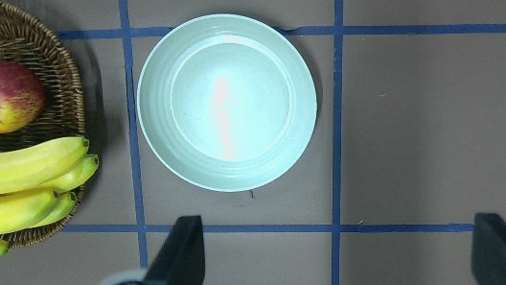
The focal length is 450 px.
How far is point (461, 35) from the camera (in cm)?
49.8
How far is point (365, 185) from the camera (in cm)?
53.4
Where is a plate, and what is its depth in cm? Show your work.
Location: (227, 94)
Edge pixels: (137, 103), (315, 103)
Apparent size = 315 - 137 = 178 px
True size ≈ 19.7 cm
Depth = focal length * true size / apparent size = 450 * 19.7 / 178 = 49.8 cm
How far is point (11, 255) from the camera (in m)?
0.559
